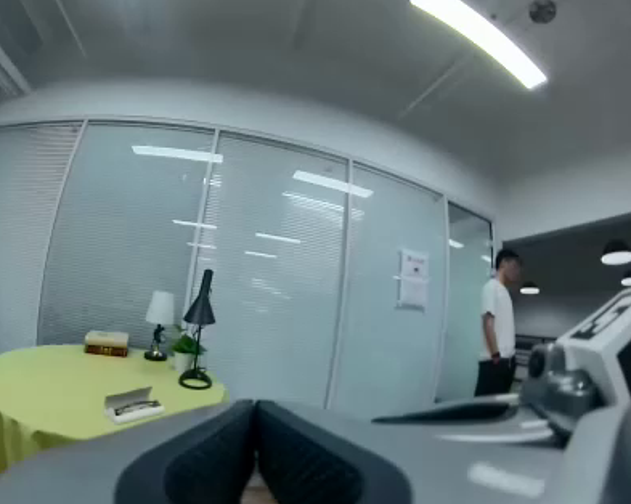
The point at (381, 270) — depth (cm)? 200.1 cm
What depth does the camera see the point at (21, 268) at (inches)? 35.9 in
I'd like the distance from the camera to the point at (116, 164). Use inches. 53.2 in
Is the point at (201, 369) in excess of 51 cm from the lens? yes
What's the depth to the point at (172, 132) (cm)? 156.4 cm
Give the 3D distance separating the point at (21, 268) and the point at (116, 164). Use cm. 107.6 cm
